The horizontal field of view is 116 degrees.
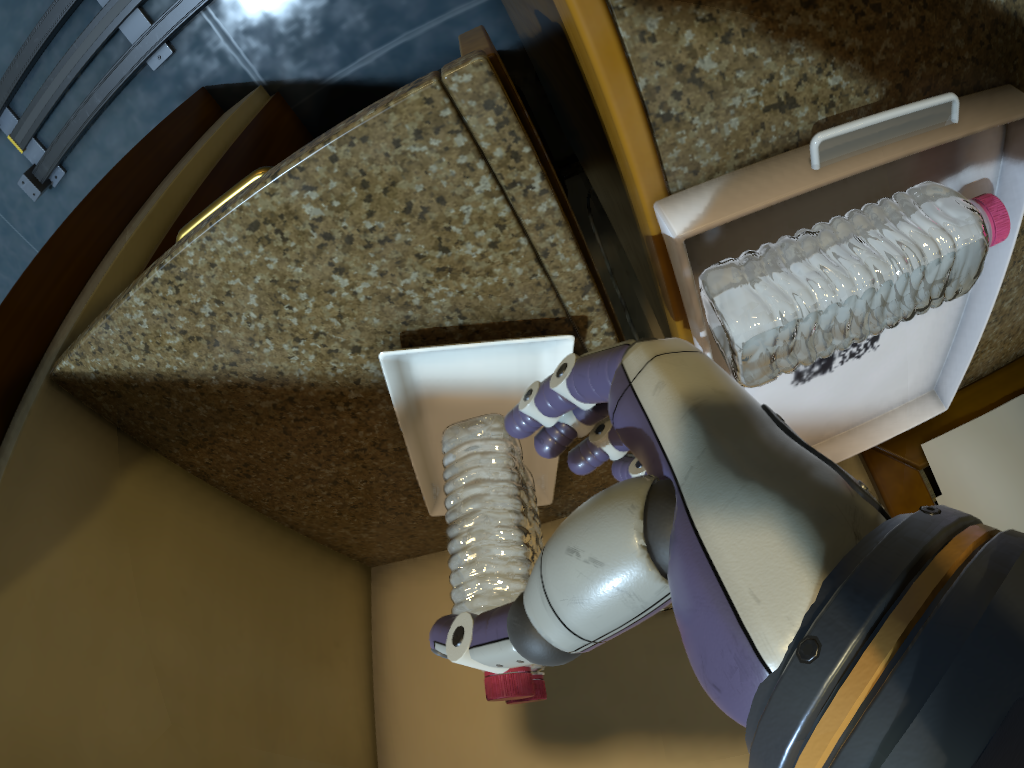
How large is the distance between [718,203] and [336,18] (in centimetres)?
84.0

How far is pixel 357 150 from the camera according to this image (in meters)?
0.218

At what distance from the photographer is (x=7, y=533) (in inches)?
8.64

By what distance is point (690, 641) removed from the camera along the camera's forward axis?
77 millimetres

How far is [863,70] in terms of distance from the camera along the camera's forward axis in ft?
0.540

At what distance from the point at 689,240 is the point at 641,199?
0.035 meters

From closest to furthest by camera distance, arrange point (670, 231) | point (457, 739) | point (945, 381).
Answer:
1. point (670, 231)
2. point (945, 381)
3. point (457, 739)

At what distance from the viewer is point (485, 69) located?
7.69 inches

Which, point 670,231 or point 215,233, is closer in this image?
point 670,231

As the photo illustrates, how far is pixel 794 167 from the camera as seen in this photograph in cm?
19.3

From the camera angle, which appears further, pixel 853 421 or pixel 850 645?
pixel 853 421

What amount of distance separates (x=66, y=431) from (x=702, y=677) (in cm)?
45.9

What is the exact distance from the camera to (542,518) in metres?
0.562

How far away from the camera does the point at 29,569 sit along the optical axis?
0.745 ft

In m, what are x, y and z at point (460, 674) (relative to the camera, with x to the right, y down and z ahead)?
(-0.059, 0.331, 0.508)

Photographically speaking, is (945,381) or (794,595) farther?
(945,381)

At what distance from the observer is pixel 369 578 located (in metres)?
0.627

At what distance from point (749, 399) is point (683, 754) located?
451 mm

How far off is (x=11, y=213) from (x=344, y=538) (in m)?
1.243

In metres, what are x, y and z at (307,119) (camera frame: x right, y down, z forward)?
(-0.395, -0.510, 0.825)

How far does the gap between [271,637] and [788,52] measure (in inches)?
23.93

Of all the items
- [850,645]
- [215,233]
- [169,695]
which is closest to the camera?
[850,645]

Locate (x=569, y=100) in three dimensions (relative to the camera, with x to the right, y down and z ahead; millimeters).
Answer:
(57, -280, 441)
